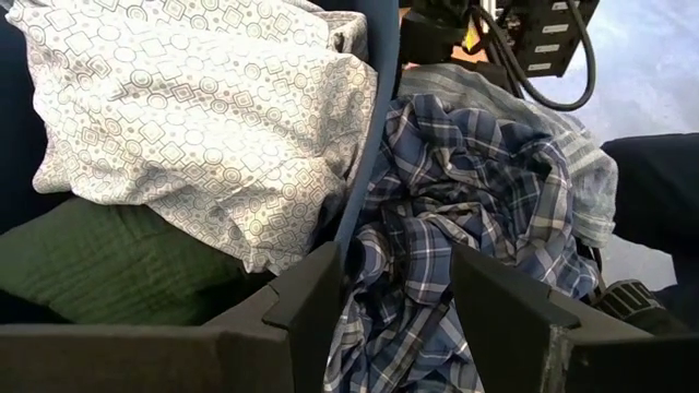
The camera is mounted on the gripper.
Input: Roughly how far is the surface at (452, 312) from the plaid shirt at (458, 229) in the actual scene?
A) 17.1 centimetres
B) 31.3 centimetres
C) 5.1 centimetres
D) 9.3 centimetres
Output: C)
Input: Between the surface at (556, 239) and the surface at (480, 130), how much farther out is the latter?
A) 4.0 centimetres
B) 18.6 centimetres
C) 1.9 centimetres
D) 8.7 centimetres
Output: A)
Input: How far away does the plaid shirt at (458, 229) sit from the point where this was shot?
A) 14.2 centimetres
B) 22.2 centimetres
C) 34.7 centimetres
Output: B)
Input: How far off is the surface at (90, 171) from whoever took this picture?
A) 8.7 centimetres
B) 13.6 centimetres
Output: B)
